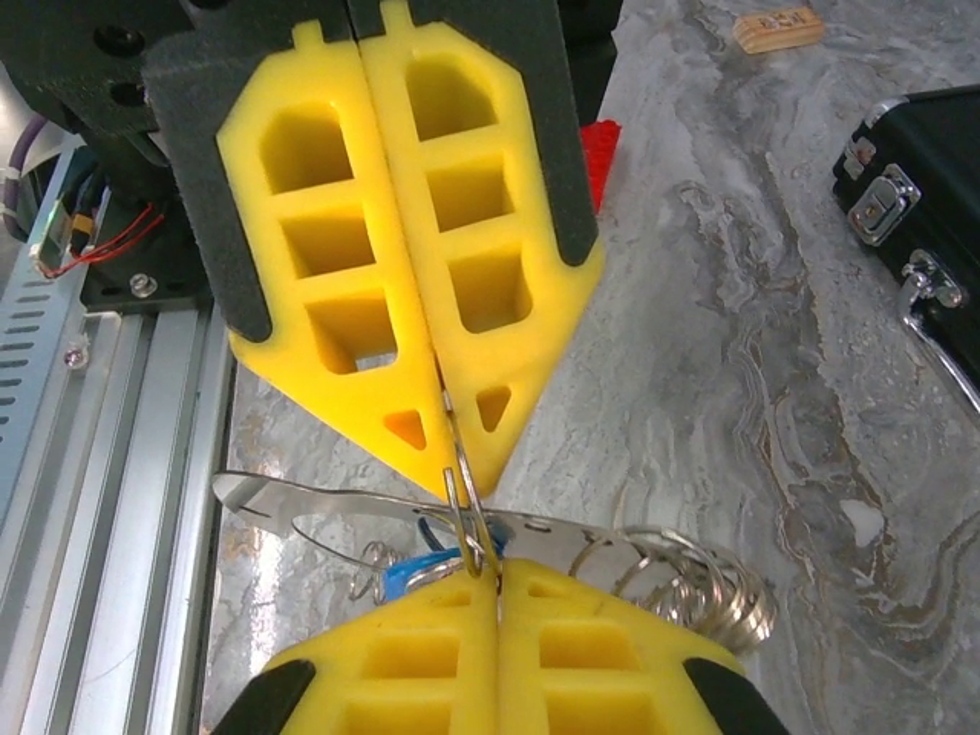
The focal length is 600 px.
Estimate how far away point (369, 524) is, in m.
0.270
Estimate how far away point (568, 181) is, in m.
0.080
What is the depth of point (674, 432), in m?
0.294
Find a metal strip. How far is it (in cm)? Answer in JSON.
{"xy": [124, 643], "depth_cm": 24.4}
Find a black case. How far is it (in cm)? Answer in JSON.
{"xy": [907, 172], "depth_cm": 31.0}
